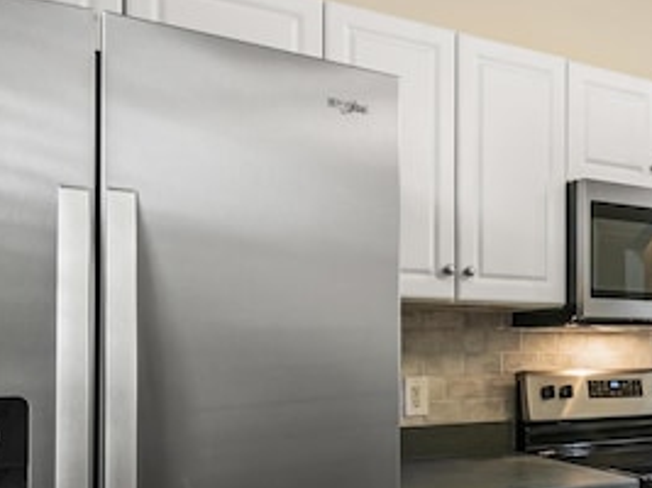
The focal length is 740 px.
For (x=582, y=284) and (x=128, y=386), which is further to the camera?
(x=582, y=284)

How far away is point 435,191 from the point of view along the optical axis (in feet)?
6.64

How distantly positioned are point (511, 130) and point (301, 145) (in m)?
0.99

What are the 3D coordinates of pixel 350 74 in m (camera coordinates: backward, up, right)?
(-1.43, 0.30, 0.06)

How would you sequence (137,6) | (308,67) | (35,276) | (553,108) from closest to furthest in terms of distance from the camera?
1. (35,276)
2. (308,67)
3. (137,6)
4. (553,108)

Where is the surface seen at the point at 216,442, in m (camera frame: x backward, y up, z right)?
(-1.20, -0.32, -0.17)

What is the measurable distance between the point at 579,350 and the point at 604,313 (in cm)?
46

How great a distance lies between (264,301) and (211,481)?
1.00ft

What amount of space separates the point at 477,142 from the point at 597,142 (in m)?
0.44

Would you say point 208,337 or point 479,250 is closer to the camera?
point 208,337

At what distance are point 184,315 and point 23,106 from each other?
37 cm

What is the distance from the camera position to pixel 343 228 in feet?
4.46

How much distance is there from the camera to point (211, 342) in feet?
4.03

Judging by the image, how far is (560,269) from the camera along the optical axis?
6.98 ft

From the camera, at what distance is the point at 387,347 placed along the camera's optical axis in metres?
1.36

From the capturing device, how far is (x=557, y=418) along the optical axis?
2.30 metres

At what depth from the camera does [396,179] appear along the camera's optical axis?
1.42 m

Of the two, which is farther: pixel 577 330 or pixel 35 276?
pixel 577 330

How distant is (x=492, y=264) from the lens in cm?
206

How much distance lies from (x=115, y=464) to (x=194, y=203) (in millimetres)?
420

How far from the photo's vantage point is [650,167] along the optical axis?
7.57 feet

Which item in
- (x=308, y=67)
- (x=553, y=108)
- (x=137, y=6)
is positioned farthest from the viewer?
(x=553, y=108)

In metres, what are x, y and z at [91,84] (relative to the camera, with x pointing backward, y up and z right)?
(-1.23, 0.23, -0.33)
